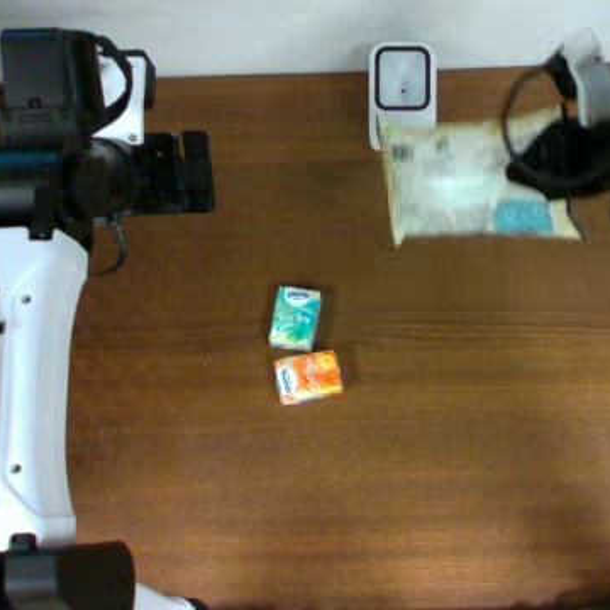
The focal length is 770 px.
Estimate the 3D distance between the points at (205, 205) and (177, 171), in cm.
3.9
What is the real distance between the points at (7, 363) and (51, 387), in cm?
2.9
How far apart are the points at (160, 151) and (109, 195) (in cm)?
12.3
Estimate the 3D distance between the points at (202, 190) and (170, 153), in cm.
4.1
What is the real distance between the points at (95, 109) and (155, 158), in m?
0.097
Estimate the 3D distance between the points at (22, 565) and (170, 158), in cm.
34.0
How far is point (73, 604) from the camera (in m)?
0.406
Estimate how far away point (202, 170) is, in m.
0.643
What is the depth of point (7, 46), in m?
0.487
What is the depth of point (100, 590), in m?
0.442
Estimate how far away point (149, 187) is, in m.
0.626
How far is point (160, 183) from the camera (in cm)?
62.6
